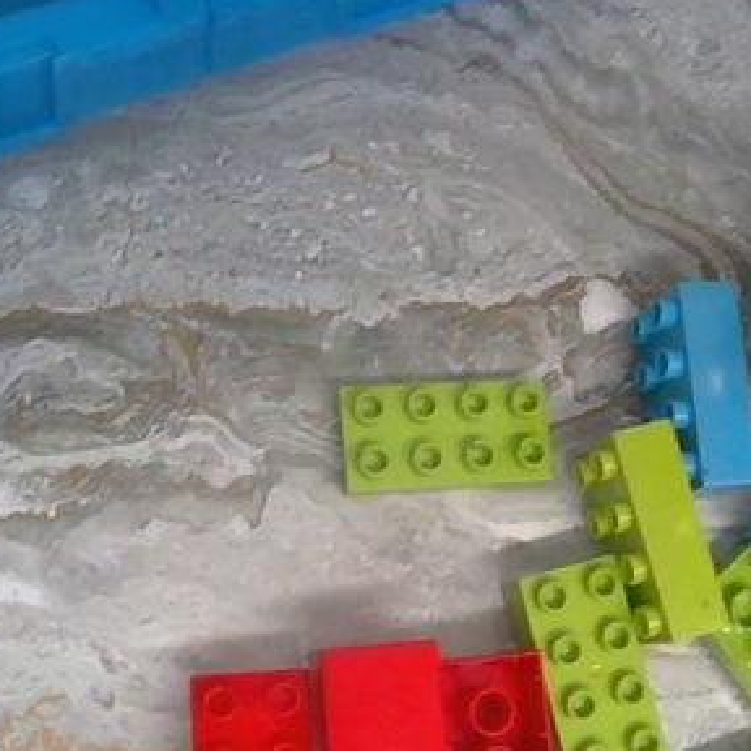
- How much does the lime green lego near column 418, row 436 measure along its longest side in cm?
- 6.4 cm
- Estimate the distance between the camera and the lime green lego near column 418, row 436. Give it in cm.
- 30.5 cm
- the lime green lego near column 418, row 436 broader than 2 cm
(Y/N)
- Y
